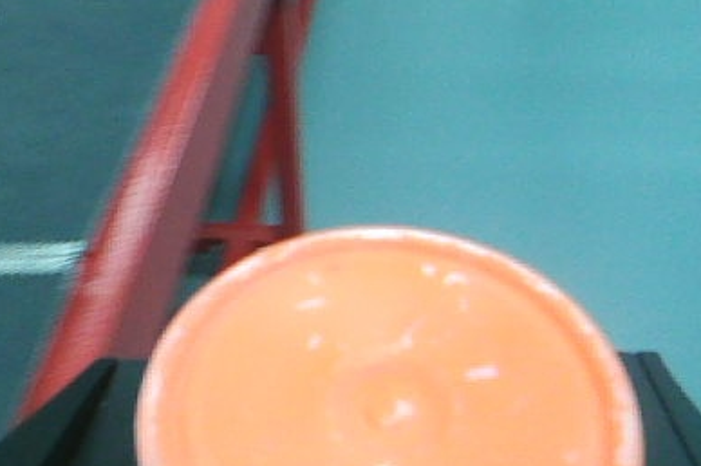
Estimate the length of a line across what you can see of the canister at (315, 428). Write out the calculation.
Physical size ≈ 4.9 cm
Opposite edges: (136, 428), (642, 428)
Apparent size = 642 − 136 = 506 px
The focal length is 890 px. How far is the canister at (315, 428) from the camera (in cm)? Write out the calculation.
Distance from the camera = focal length × physical size ÷ apparent size = 890 × 4.9 ÷ 506 = 8.6 cm
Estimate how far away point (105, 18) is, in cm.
80.8
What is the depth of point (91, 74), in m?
0.74
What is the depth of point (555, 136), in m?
1.85
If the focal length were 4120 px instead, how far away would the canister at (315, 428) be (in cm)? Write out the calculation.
Distance from the camera = focal length × physical size ÷ apparent size = 4120 × 4.9 ÷ 506 = 39.9 cm
